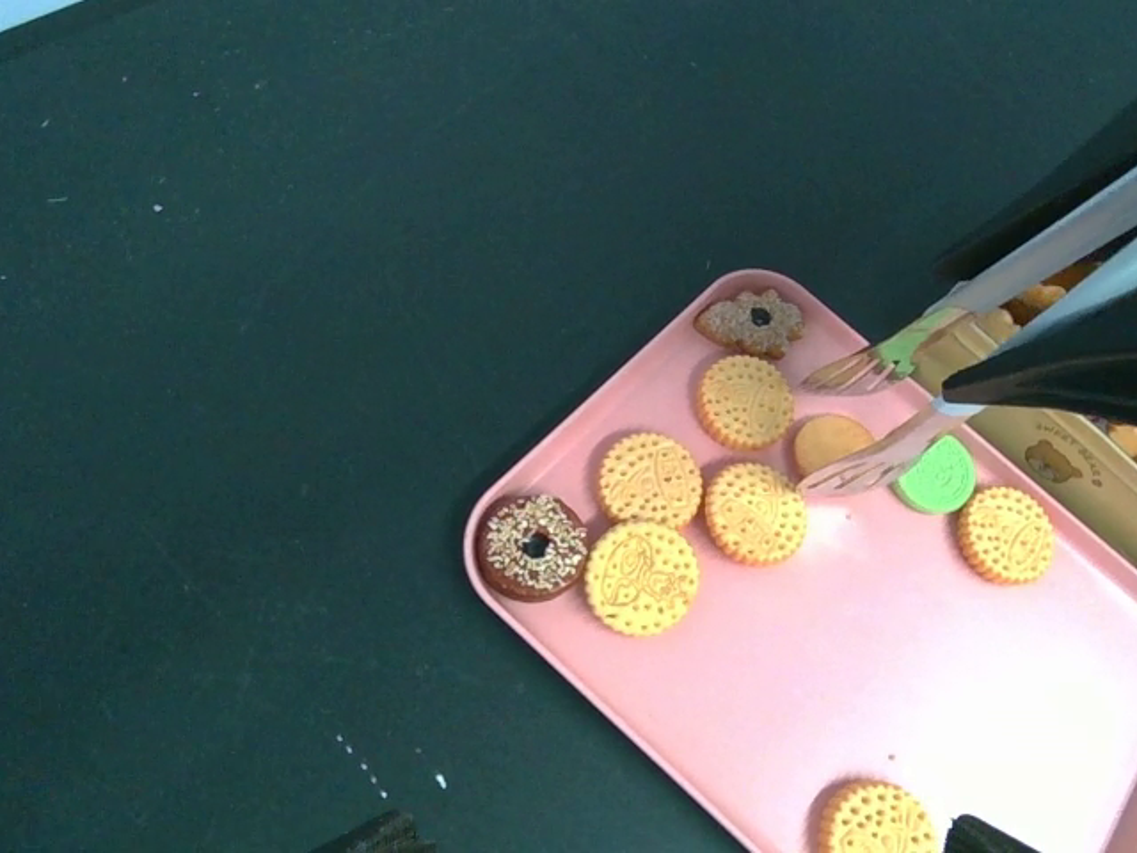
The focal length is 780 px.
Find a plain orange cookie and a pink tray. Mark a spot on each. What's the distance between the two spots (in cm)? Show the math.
Plain orange cookie: pixel (876, 821), depth ≈ 30.3 cm
Pink tray: pixel (850, 665), depth ≈ 33.6 cm
Gap across the image ≈ 5.2 cm
Depth gap = 33.6 - 30.3 = 3.3 cm
Straight-line distance = √(gap across the image² + depth gap²) = √(5.2² + 3.3²) = 6.2 cm
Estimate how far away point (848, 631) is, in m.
0.34
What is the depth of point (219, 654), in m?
0.29
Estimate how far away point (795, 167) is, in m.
0.45
